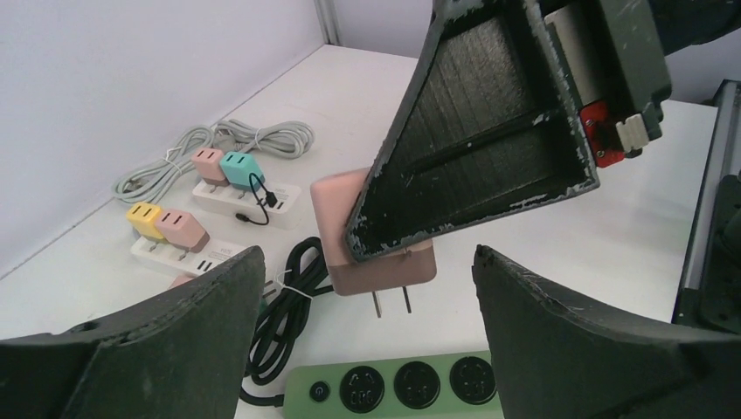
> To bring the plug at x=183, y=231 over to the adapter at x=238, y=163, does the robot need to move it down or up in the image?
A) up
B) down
A) up
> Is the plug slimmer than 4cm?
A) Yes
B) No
B) No
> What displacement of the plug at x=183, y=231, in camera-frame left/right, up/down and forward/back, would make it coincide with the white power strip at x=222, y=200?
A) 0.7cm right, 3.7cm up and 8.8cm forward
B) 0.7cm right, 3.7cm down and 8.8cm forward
A) 0.7cm right, 3.7cm up and 8.8cm forward
